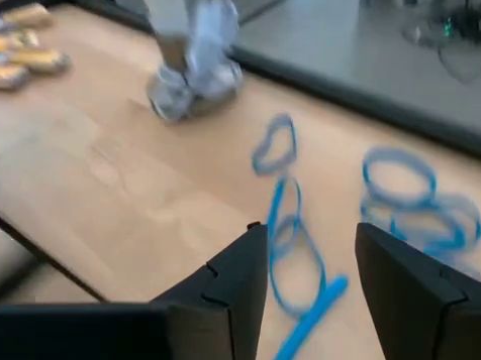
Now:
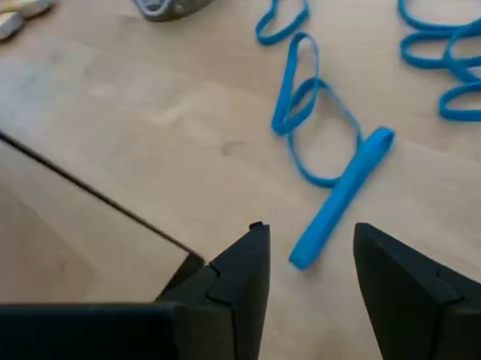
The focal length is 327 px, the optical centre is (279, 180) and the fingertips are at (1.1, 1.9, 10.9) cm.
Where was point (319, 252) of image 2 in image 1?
out of view
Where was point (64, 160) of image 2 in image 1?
[57, 235]
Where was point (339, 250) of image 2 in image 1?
out of view
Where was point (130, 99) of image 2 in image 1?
[131, 188]
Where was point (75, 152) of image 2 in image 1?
[69, 228]
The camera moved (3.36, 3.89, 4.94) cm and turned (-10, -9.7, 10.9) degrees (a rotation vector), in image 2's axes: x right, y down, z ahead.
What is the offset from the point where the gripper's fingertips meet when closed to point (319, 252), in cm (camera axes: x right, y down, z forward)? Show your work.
Same point in image 1: out of view, so can't triangulate
Depth ~ 14.7 cm
Right of the camera = (x - centre x) * depth / focal length = (319 - 279) * 14.7 / 327 = 1.8 cm
Down from the camera = (y - centre y) * depth / focal length = (252 - 180) * 14.7 / 327 = 3.2 cm
From the fingertips = (right, down, depth) - fingertips = (1.8, 3.2, 14.7) - (1.1, 1.9, 10.9) = (0.7, 1.3, 3.8) cm
If I closed now, would that point be between the fingertips? no
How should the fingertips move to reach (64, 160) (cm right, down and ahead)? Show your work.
Same point in image 1: (57, 235)
Lens distortion: small
Without the rotation = (57, 235) rotated by (10, 9.7, -10.9) degrees = (141, 207)
Shift in x = 141 - 64 = 77 px
Pixels from centre = 141 - 279 = -138 px
Depth = (focal length * move right - pixels from centre * move ahead) / shift = (327 * 3.36 - (-138) * 4.94) / 77 = (1098.72 - (-681.72)) / 77 = 1780.44 / 77 = 23.1 cm
Right of the camera ~ -15.4 cm
Down from the camera ~ -1.4 cm
From the fingertips = (right, down, depth) - fingertips = (-15.4, -1.4, 23.1) - (1.1, 1.9, 10.9) = (-16.5, -3.3, 12.2) cm
If I closed now, would that point be between the fingertips? no
